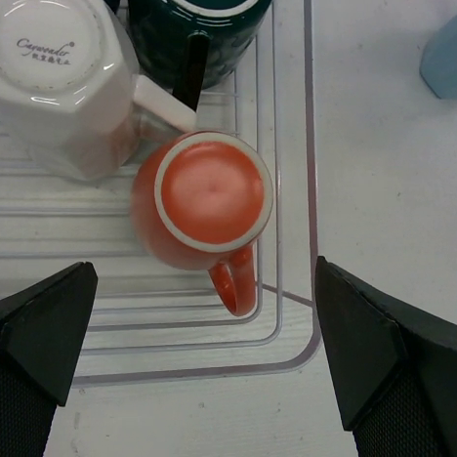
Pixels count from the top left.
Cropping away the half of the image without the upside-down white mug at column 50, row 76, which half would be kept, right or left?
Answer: left
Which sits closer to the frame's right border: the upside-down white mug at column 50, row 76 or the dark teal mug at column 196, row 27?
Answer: the dark teal mug
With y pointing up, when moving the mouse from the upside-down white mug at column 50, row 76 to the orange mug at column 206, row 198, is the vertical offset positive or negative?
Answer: negative
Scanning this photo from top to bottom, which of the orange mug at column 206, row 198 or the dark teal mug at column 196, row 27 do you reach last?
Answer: the orange mug
